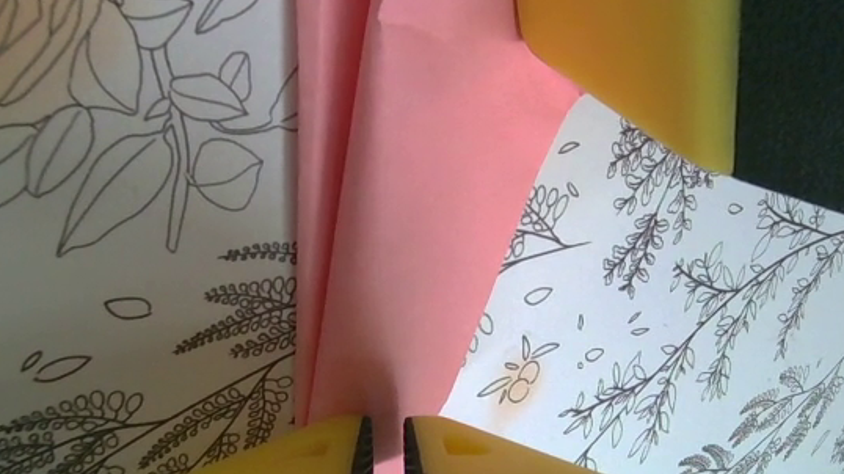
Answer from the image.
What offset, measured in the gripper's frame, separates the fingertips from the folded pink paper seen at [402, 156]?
0.002 meters right, 0.042 meters up and 0.013 meters forward.
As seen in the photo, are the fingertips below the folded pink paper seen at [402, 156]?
Yes.
